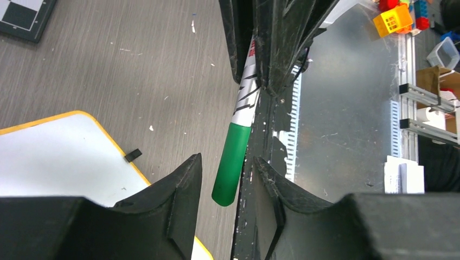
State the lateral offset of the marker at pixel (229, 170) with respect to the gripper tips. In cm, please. right 0.2
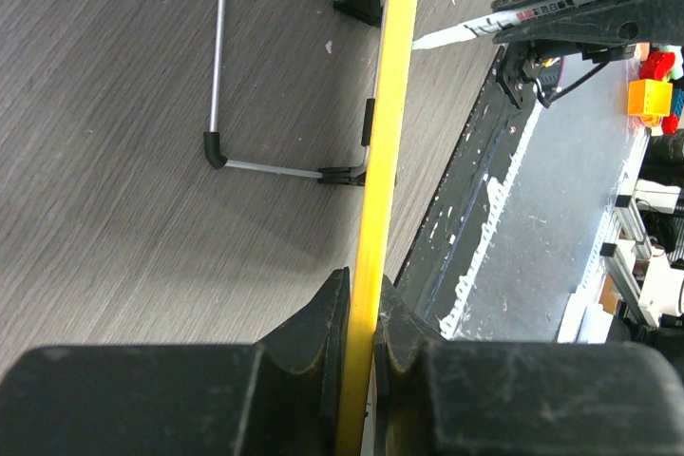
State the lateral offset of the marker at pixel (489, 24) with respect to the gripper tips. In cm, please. right 7.7
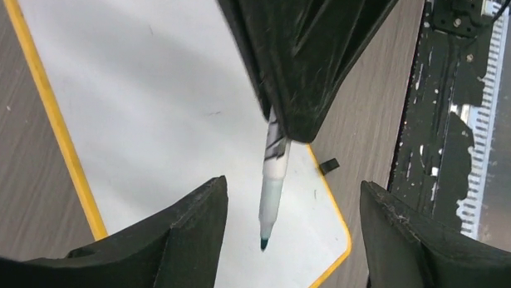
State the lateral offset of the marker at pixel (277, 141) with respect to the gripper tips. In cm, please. left 0.6
